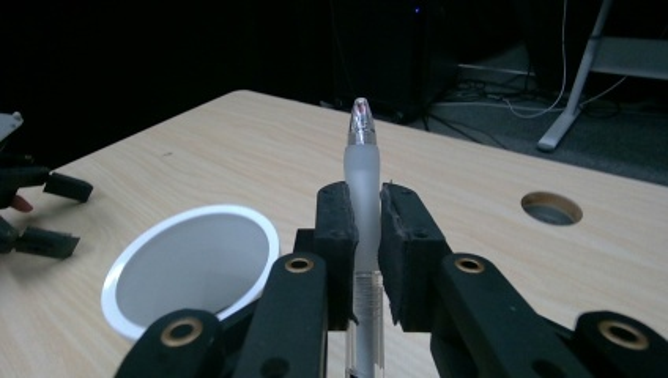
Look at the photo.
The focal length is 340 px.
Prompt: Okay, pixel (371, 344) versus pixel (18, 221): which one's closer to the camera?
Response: Pixel (371, 344).

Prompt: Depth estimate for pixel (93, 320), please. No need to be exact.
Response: 10 in.

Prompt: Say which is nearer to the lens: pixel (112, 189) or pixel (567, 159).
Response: Pixel (112, 189).

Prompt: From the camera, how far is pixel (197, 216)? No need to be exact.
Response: 8 in.

